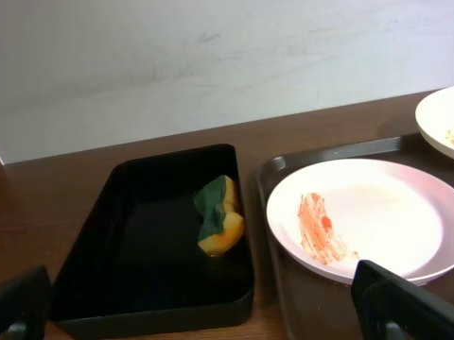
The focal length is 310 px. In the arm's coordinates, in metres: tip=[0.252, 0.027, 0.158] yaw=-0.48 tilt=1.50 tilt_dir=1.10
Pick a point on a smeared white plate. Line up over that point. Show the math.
Smeared white plate: pixel (375, 217)
Going straight down, the gripper lands: below the image
Gap right in the image: about 0.150 m
Gap up in the image: about 0.186 m
Image right, in the arm's axes = (cos(yaw), sin(yaw)) = (cos(-0.48), sin(-0.48)) = (0.887, -0.462)
Image up, in the arm's axes = (-sin(yaw), cos(yaw)) = (0.462, 0.887)
Move = gap right * image right + gap up * image up = 0.150 * (0.887, -0.462) + 0.186 * (0.462, 0.887) = (0.219, 0.096) m
Target = tip + move = (0.252, 0.027) + (0.219, 0.096) = (0.471, 0.123) m
Distance to move = sqrt(0.219^2 + 0.096^2) = 0.239 m
Lined up before moving (within 0.02 m)? 0.239 >= 0.02, so no
